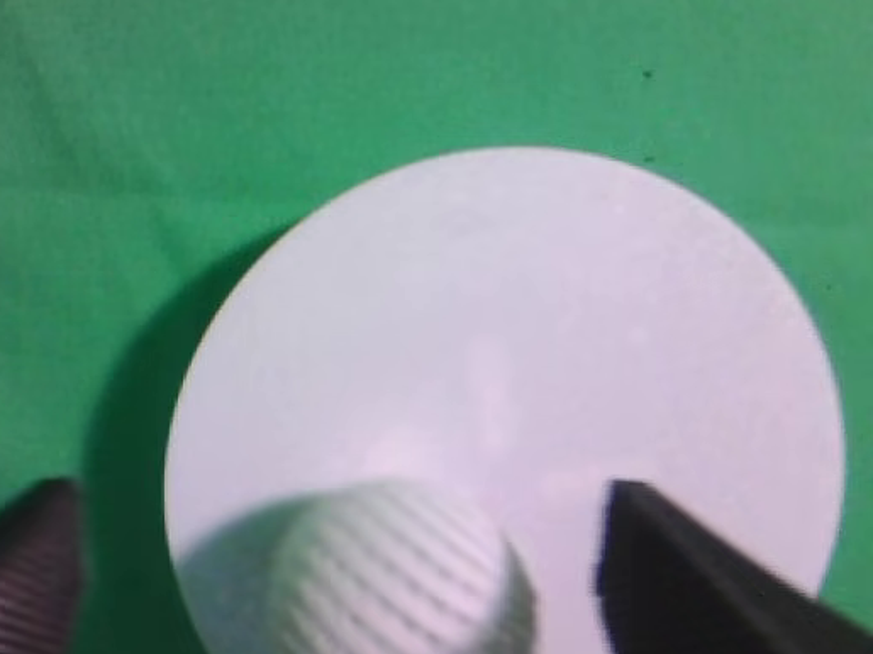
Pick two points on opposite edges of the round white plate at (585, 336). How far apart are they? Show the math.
Actual size ≈ 12.2 cm
Edge pixels: (168, 453), (843, 453)
Size in the image = 843 - 168 = 675 px
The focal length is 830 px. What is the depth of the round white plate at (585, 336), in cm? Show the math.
Distance from the camera = focal length × actual size / size in the image = 830 × 12.2 / 675 = 15.0 cm
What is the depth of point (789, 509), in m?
0.152
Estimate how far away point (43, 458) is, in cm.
17.1
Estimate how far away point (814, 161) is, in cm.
15.3
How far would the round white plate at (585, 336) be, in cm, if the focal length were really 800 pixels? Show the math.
Distance from the camera = focal length × actual size / size in the image = 800 × 12.2 / 675 = 14.5 cm
